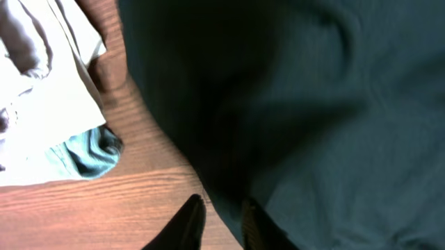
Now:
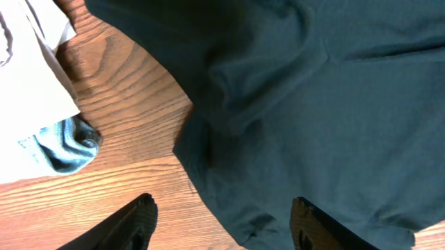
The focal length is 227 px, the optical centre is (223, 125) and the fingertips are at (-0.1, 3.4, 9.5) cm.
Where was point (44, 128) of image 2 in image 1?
[73, 136]
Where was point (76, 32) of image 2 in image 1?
[106, 49]
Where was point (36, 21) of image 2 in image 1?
[73, 38]
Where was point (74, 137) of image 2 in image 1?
[99, 145]
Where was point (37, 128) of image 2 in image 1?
[68, 136]
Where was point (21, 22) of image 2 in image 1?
[60, 40]
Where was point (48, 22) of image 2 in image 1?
[83, 39]
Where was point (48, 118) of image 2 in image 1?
[77, 127]
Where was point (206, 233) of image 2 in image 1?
[218, 243]
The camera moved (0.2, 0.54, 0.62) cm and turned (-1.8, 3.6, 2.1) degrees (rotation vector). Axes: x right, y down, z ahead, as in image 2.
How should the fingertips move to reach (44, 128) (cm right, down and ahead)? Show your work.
In image 1: (73, 136)
Lens distortion: small
Without the rotation = (73, 136) rotated by (1.8, -3.6, -2.1) degrees = (52, 135)
Disparity in x = 52 - 44 = 8 px, too small to triangulate
Depth by eye ≈ 18.1 cm
Right of the camera ≈ -14.5 cm
Down from the camera ≈ 0.2 cm
From the fingertips = (right, down, depth) - fingertips = (-14.5, 0.2, 18.1) - (-0.1, 3.4, 9.5) = (-14.4, -3.2, 8.6) cm
Would the fingertips close on that exact spot? no
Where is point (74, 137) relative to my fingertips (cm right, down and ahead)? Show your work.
In image 1: (99, 145)
Lens distortion: small
Without the rotation = (99, 145) rotated by (1.8, -3.6, -2.1) degrees = (81, 143)
Disparity in x = 81 - 74 = 7 px, too small to triangulate
Depth by eye ≈ 19.8 cm
Right of the camera = (x - centre x) * depth / focal length = (74 - 223) * 19.8 / 227 = -13.0 cm
Down from the camera = (y - centre y) * depth / focal length = (137 - 125) * 19.8 / 227 = 1.0 cm
From the fingertips = (right, down, depth) - fingertips = (-13.0, 1.0, 19.8) - (-0.1, 3.4, 9.5) = (-12.9, -2.4, 10.3) cm
Would the fingertips close on that exact spot? no
